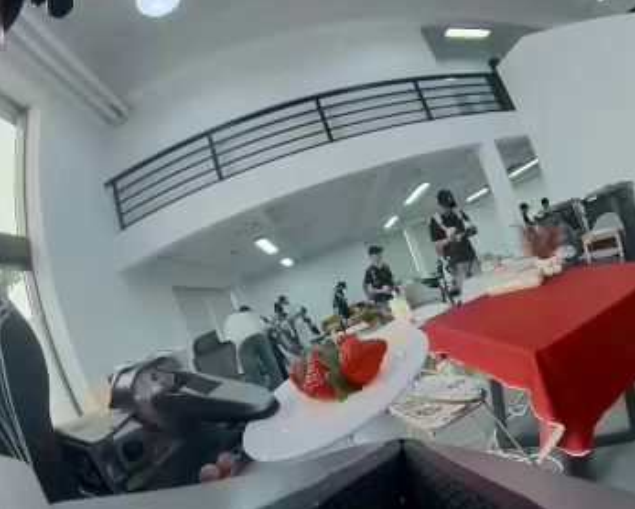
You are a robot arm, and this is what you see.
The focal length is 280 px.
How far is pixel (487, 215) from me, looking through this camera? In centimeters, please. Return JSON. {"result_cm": 477}
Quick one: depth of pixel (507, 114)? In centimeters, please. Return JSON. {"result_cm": 361}
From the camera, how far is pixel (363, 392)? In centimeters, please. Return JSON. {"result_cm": 16}
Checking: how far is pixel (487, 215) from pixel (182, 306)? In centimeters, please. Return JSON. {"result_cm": 578}
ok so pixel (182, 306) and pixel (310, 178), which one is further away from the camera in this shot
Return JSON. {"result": "pixel (182, 306)"}
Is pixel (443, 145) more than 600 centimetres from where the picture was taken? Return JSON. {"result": false}
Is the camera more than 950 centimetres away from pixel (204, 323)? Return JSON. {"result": false}
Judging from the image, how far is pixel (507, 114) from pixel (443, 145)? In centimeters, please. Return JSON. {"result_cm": 140}
